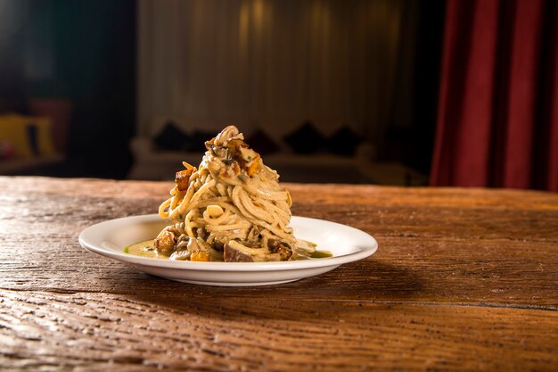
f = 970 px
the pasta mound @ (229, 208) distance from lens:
34.1 in.
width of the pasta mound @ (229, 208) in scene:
4.6 in.
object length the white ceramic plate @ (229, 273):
9.9 in.
